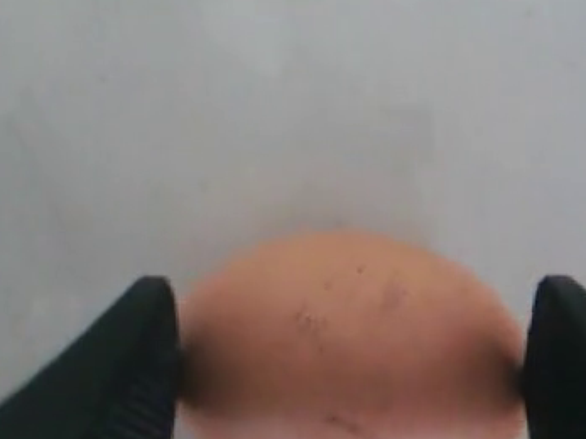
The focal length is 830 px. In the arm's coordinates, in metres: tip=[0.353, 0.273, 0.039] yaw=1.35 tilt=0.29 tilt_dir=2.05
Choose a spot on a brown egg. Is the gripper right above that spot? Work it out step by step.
Brown egg: pixel (350, 375)
Where the gripper would land: (356, 336)
Error right in the picture ≈ -0.004 m
Error up in the picture ≈ -0.001 m
Picture right, in the arm's axes = (cos(yaw), sin(yaw)) = (cos(1.35), sin(1.35)) = (0.219, 0.976)
Picture up, in the arm's axes = (-sin(yaw), cos(yaw)) = (-0.976, 0.219)
Move = error right × picture right + error up × picture up = -0.004 × (0.219, 0.976) + (-0.001) × (-0.976, 0.219) = (0.000, -0.004) m
New position = tip + move = (0.353, 0.273) + (0.000, -0.004) = (0.353, 0.269) m
Distance to move = √(0.000² + (-0.004)²) = 0.004 m
Lined up (within 0.02 m)? 0.004 < 0.02, so yes
